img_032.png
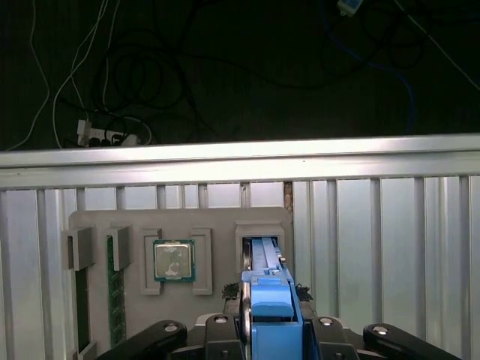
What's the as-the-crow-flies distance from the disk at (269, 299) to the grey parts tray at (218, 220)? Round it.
6 in.
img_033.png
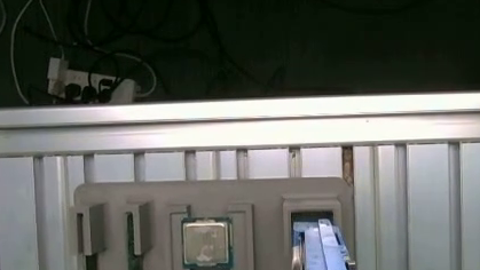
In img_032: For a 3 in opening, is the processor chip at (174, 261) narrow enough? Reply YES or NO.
YES.
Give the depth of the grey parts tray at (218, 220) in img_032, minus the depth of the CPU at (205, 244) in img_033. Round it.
-2 in.
